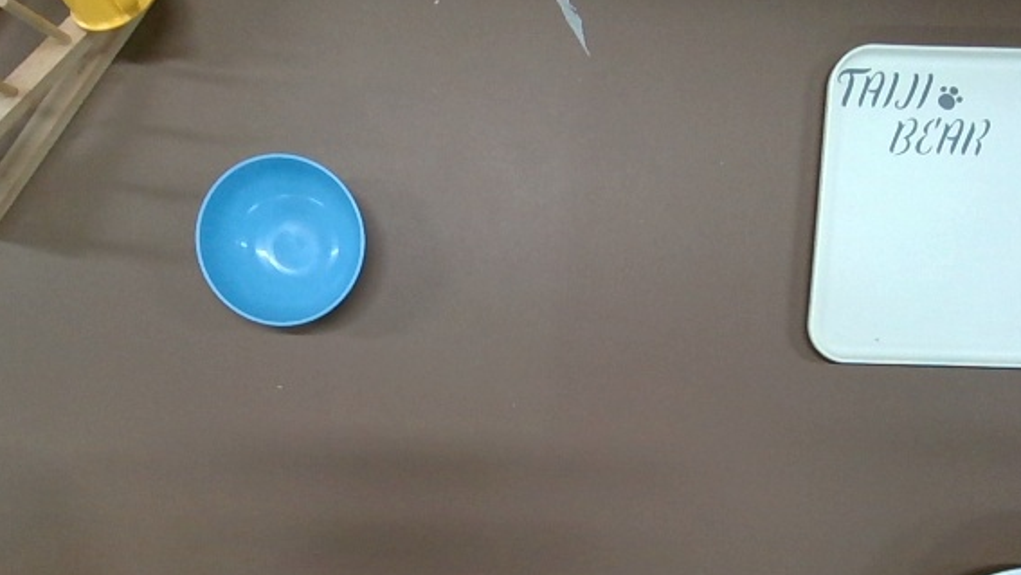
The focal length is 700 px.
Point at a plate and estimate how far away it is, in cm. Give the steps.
Position in the image: (919, 282)
Edge pixels: (918, 362), (927, 47)
Apparent size = √((927 − 918)² + (362 − 47)²) = 315 px
Physical size ≈ 26.6 cm
Distance from the camera = focal length × physical size / apparent size = 700 × 26.6 / 315 = 59.1 cm
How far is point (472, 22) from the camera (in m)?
0.584
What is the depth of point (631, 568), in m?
0.636
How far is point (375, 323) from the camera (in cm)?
61.3
